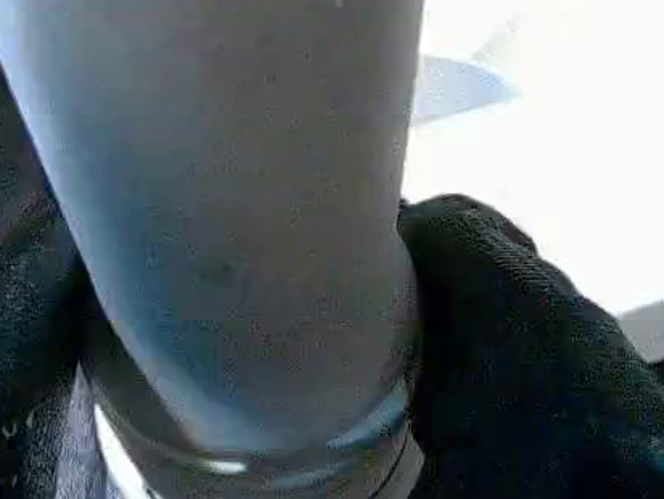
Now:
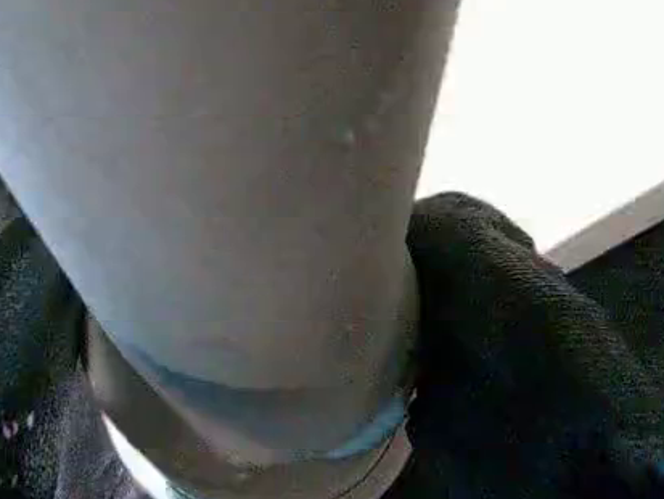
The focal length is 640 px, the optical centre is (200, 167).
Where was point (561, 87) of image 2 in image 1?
[645, 142]
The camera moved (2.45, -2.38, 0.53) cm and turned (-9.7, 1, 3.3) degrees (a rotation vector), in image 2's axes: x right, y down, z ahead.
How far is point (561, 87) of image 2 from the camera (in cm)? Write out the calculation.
In image 1: (645, 142)
Lens distortion: small
Corrected for the turn = (645, 142) rotated by (9.7, -1, -3.3) degrees = (634, 7)
Disparity in y = 7 - 87 = -80 px
Pixels from centre = 7 - 167 = -160 px
Depth = (focal length × move down - pixels from centre × move ahead) / disparity = (640 × (-2.38) - (-160) × 0.53) / (-80) = (-1523.2 - (-84.8)) / (-80) = -1438.4 / (-80) = 18.0 cm
